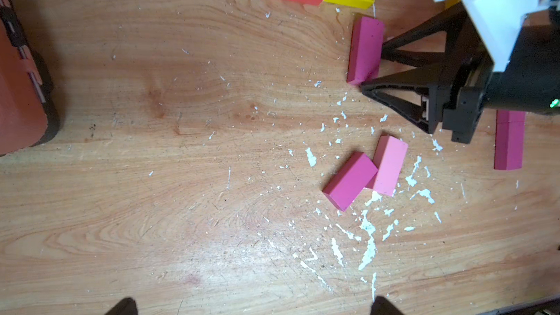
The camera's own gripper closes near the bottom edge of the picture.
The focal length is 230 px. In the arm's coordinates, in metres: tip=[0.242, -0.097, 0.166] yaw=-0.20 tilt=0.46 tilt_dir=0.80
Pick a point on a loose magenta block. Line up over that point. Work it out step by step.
Loose magenta block: pixel (349, 180)
Going straight down, the gripper lands at: (215, 217)
Error right in the image ~ 0.143 m
Error up in the image ~ 0.033 m
Image right, in the arm's axes = (cos(yaw), sin(yaw)) = (cos(-0.20), sin(-0.20)) = (0.980, -0.199)
Image up, in the arm's axes = (-sin(yaw), cos(yaw)) = (0.199, 0.980)
Move = error right * image right + error up * image up = 0.143 * (0.980, -0.199) + 0.033 * (0.199, 0.980) = (0.147, 0.004) m
Target = tip + move = (0.242, -0.097) + (0.147, 0.004) = (0.389, -0.093) m
Distance to move = sqrt(0.147**2 + 0.004**2) = 0.147 m
Lined up already (within 0.02 m)? 0.147 >= 0.02, so no
